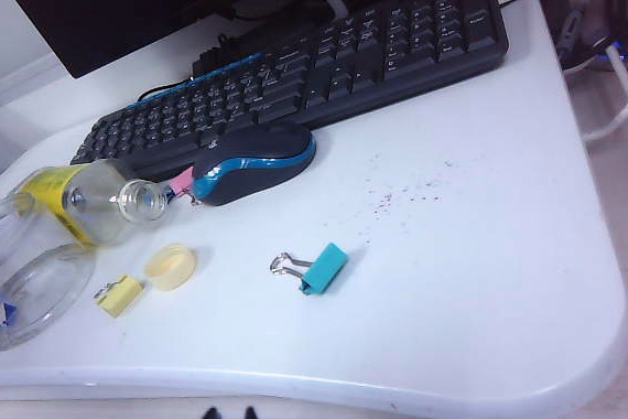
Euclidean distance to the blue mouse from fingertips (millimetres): 259
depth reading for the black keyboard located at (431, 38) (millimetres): 360
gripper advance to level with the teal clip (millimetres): 130
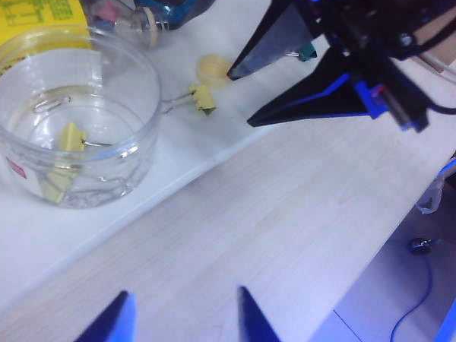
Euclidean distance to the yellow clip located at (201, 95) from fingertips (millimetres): 219
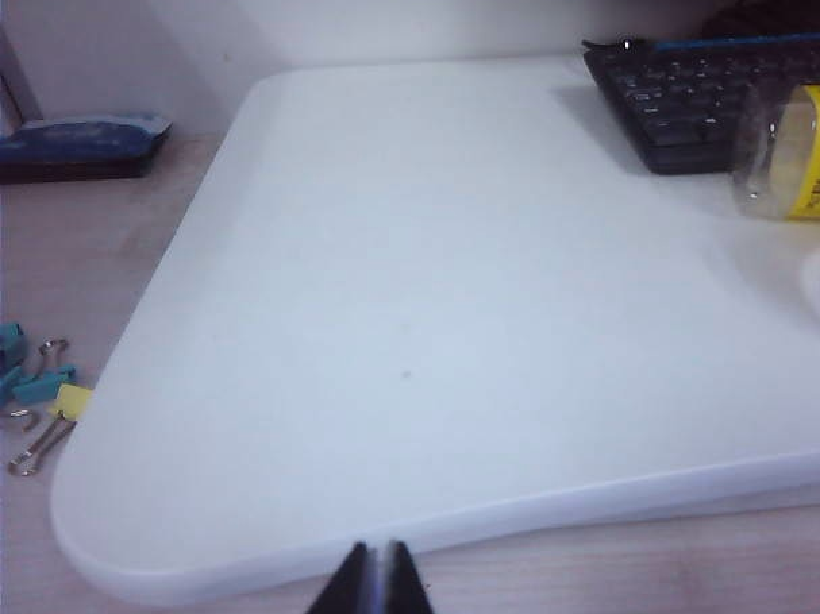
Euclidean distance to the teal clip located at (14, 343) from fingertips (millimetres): 325
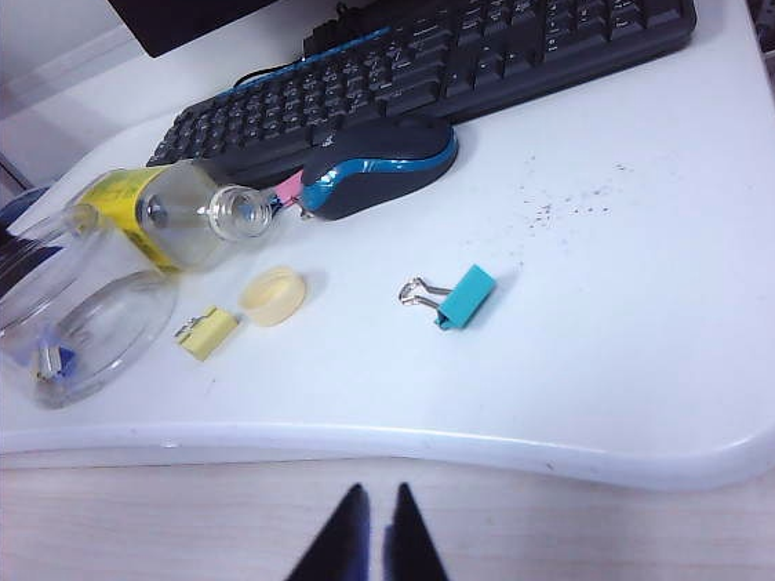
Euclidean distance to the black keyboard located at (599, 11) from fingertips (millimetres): 330
